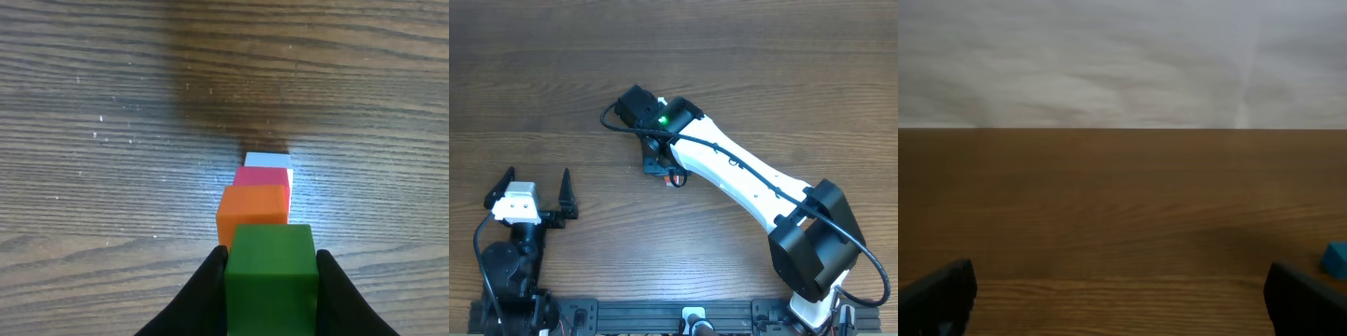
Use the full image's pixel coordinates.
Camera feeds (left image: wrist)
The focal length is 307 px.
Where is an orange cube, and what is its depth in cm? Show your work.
Position in the image: (252, 214)
Endpoints: (216, 217), (287, 215)
Size in the image = √((287 - 216)² + (217 - 215)²) = 71 px
True size ≈ 2.6 cm
Depth = focal length · true size / size in the image = 307 · 2.6 / 71 = 11.2 cm
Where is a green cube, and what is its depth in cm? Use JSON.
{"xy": [270, 262], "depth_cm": 8.5}
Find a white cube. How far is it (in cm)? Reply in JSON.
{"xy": [269, 159], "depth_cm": 17.8}
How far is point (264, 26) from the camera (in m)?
0.16
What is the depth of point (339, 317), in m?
0.06
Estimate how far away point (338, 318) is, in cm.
6.2
